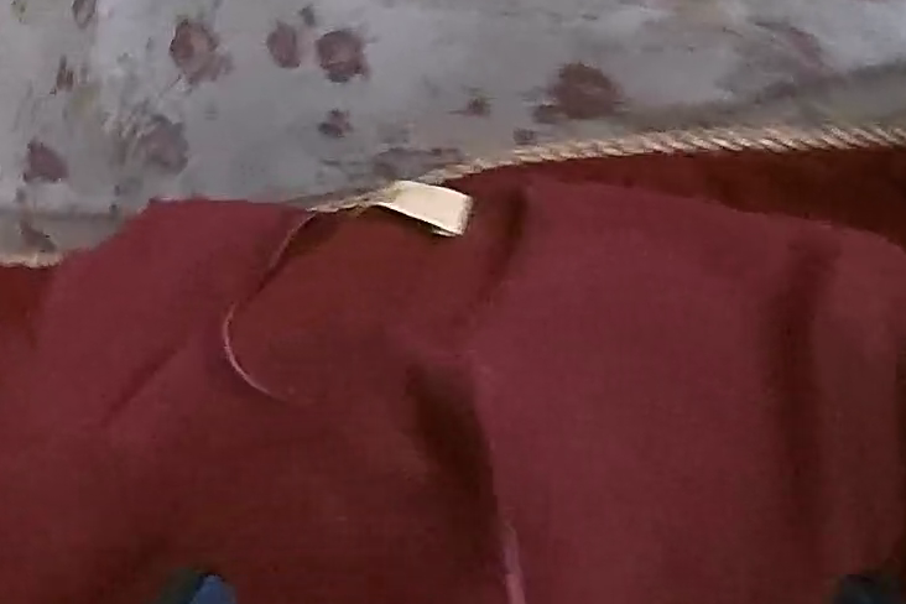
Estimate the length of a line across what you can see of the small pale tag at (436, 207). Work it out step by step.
Actual size ≈ 3.2 cm
Endpoints: (382, 190), (468, 218)
Apparent size = √((468 - 382)² + (218 - 190)²) = 90 px
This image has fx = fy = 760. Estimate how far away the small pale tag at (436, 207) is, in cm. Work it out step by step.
Depth = focal length × actual size / apparent size = 760 × 3.2 / 90 = 27.0 cm
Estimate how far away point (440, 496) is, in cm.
18.1
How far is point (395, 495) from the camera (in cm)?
18.3
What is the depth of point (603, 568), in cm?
16.2
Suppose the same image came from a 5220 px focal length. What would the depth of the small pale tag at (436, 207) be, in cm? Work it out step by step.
Depth = focal length × actual size / apparent size = 5220 × 3.2 / 90 = 185.6 cm
